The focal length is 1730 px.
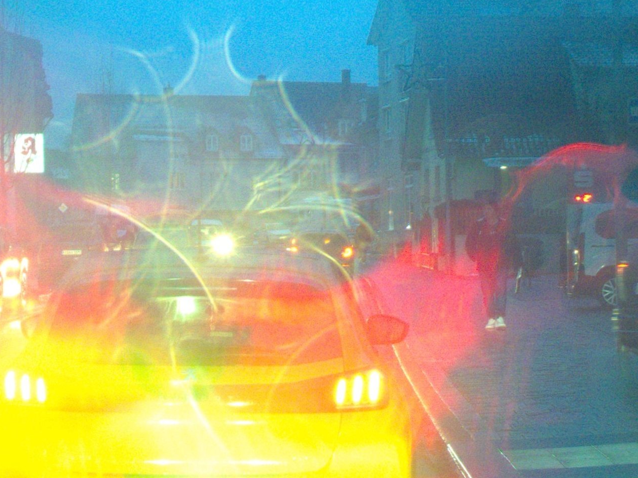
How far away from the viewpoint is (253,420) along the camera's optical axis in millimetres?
6082

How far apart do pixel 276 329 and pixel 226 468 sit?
0.52 m

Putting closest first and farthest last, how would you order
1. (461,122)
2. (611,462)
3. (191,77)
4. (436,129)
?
(191,77) → (611,462) → (461,122) → (436,129)

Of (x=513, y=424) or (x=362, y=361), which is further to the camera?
(x=513, y=424)

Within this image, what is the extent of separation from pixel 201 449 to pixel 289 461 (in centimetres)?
31

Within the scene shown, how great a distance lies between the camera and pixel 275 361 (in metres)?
6.09

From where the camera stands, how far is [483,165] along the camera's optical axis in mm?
60916

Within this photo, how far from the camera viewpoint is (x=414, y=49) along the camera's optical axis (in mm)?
78944

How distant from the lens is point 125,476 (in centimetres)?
603

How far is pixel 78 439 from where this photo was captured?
606 cm

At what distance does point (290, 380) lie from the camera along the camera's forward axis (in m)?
6.08

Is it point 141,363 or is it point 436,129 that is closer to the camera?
point 141,363

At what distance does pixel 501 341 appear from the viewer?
21983 mm

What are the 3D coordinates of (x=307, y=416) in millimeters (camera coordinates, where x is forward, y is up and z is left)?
(6123, -625, 40)

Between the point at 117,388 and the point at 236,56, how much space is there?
124 centimetres

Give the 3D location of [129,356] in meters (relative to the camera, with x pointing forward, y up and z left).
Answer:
(6.12, -0.42, 0.68)

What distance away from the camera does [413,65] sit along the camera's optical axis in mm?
78790

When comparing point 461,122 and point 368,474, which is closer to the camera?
point 368,474

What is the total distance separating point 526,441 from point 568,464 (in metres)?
1.18

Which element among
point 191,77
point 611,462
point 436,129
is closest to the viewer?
point 191,77

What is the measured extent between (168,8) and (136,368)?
49.9 inches

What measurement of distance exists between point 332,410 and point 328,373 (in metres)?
0.13

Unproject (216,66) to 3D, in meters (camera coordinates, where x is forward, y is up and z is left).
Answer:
(6.07, 0.60, 0.36)
